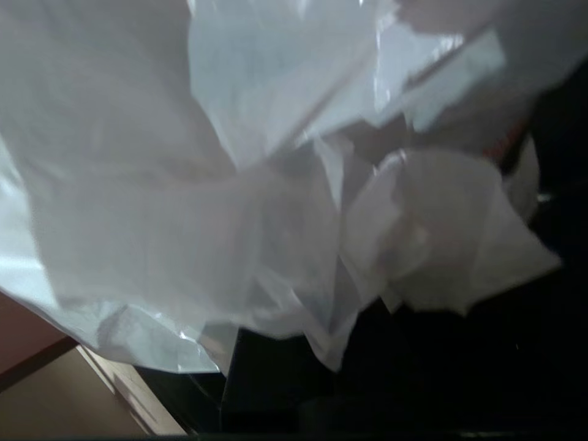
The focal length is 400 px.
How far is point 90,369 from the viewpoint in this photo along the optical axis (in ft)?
3.951

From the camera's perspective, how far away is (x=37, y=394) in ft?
3.611

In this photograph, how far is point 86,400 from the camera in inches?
44.43

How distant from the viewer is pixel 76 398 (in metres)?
1.127

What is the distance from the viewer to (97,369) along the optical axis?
46.62 inches

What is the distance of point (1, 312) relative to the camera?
47.6cm

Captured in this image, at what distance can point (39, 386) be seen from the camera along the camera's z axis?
3.665 ft

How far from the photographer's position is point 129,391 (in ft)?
3.574

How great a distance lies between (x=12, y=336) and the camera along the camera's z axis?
1.610 feet
